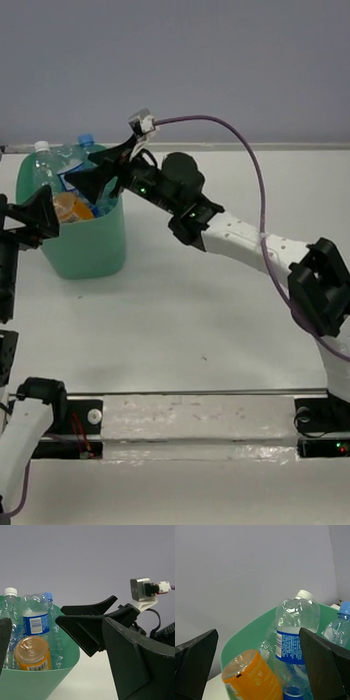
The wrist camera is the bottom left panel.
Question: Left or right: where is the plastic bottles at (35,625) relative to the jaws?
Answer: Left, judging by the image.

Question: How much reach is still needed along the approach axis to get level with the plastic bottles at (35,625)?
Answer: About 4.5 in.

